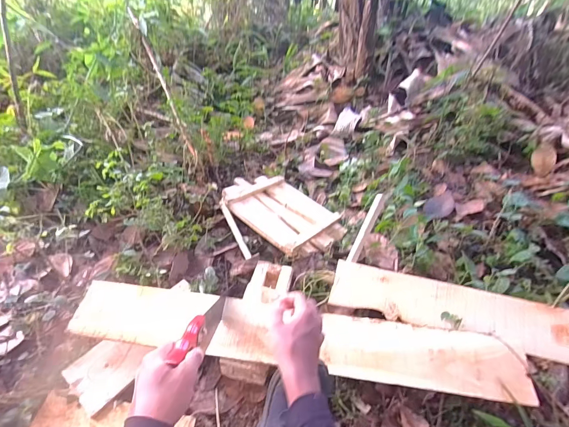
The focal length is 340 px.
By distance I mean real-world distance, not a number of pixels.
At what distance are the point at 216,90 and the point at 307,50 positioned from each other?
1.960ft

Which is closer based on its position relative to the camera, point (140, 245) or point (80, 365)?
point (80, 365)

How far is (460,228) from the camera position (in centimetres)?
85.5

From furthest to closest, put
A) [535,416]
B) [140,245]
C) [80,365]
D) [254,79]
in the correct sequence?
[254,79]
[140,245]
[80,365]
[535,416]

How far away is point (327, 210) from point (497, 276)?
1.573 feet

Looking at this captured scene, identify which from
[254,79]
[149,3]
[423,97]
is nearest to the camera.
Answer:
[149,3]

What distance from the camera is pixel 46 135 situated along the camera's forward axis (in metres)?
1.13

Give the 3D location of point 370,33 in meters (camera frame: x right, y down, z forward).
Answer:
(0.379, -0.795, 1.486)

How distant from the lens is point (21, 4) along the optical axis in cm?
181.1

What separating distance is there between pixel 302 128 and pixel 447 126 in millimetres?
608

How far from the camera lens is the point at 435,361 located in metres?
0.64

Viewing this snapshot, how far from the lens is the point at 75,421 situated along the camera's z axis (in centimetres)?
63.6

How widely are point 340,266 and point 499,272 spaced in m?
0.36

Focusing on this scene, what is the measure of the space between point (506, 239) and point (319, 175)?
585 mm

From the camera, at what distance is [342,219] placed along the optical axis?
102.9 cm

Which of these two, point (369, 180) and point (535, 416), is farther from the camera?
point (369, 180)

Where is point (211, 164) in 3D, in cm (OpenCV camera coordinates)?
(-23.1, -15.7, 106.9)

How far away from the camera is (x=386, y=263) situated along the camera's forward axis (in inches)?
34.19

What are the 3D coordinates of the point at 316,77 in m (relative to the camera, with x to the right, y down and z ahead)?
(0.162, -0.688, 1.697)

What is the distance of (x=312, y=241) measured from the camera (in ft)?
3.06

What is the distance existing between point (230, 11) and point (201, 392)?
2.26m

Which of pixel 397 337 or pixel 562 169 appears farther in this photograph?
pixel 562 169

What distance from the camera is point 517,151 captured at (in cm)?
119.9
